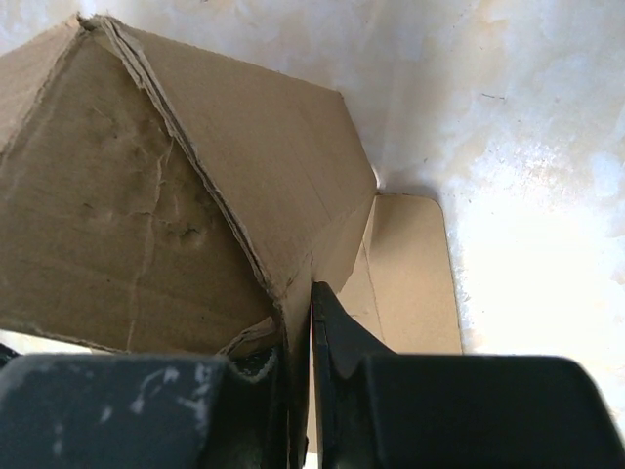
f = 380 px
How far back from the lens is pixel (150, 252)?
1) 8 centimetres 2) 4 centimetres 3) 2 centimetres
1)

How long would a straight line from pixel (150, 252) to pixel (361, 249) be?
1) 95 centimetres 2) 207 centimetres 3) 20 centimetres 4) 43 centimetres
3)

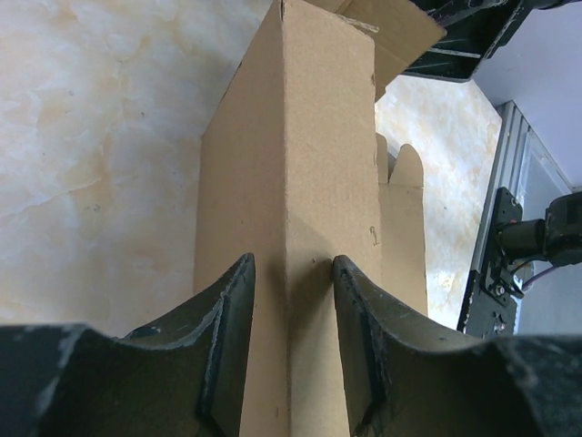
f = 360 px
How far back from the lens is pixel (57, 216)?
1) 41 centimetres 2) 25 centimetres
2)

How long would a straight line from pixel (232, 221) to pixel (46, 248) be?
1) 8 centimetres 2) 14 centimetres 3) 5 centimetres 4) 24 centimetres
2)

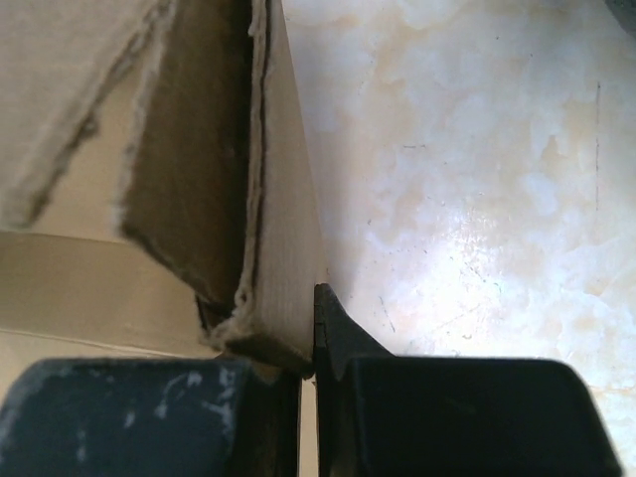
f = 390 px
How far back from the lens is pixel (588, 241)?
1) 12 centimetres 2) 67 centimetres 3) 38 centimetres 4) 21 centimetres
4)

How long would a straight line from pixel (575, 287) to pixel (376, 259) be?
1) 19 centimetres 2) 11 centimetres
2)

